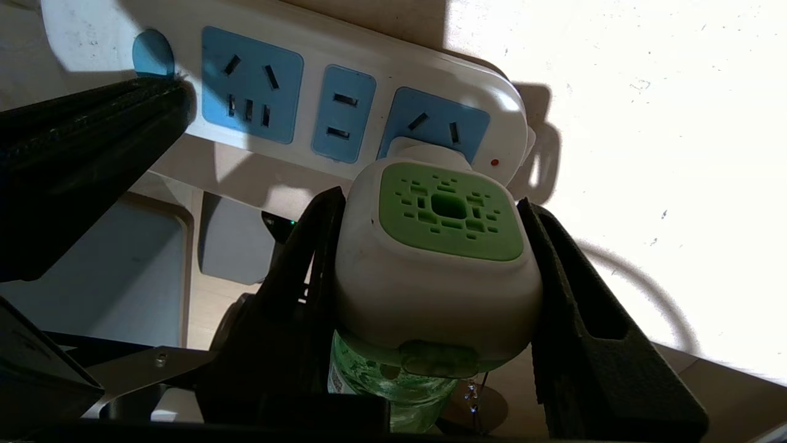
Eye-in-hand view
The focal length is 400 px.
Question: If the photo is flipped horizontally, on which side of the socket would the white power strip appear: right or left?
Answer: right

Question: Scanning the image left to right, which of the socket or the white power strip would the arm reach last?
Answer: the socket

